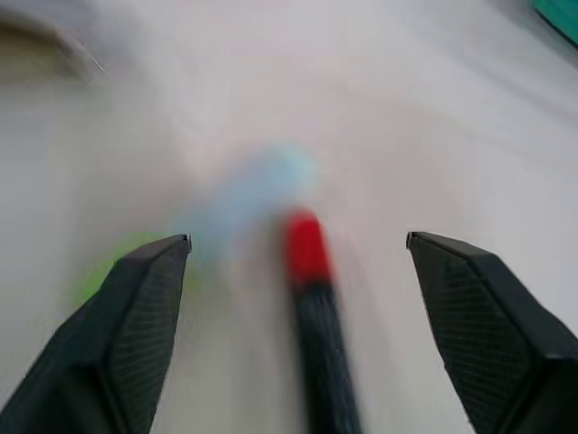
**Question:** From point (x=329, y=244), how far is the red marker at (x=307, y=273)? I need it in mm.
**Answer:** 21 millimeters

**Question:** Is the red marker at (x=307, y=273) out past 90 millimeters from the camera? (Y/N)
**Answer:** Y

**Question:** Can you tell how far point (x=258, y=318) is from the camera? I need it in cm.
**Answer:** 14.2 centimeters

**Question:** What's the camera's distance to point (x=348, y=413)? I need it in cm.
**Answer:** 12.1 centimeters

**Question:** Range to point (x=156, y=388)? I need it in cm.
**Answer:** 7.3 centimeters

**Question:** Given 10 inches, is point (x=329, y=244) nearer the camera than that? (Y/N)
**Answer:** Y

